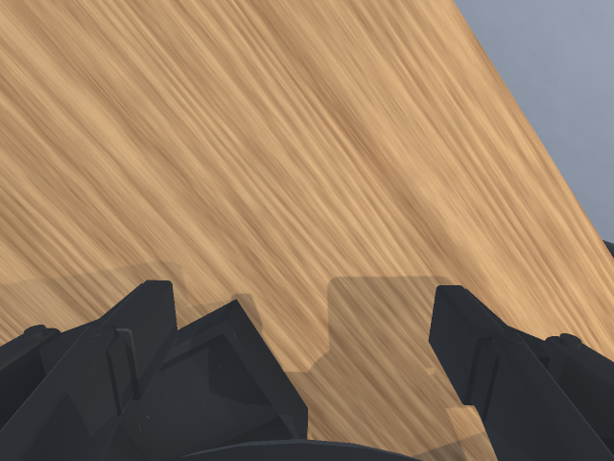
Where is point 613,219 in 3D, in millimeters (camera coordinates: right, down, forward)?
(568, -20, 638)

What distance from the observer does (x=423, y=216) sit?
0.190m

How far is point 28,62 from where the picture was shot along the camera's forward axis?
0.571 ft

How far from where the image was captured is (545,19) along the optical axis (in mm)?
473

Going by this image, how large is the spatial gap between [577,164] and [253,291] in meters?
0.687

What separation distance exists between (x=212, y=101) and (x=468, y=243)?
15.9cm

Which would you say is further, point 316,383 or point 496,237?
point 316,383

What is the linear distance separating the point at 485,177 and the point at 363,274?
0.277ft

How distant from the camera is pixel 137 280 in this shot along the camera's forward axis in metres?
0.201

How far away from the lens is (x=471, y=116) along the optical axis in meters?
0.178

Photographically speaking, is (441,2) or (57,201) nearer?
(441,2)

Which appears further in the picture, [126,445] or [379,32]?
[126,445]

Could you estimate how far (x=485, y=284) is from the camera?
0.654 feet

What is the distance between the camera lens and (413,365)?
0.697 ft

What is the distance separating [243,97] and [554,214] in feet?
0.590

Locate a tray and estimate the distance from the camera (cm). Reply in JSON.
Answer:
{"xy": [211, 395], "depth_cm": 21.6}

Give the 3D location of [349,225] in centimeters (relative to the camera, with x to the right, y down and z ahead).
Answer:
(2.4, -0.3, 19.2)

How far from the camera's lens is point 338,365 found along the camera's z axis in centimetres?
21.3
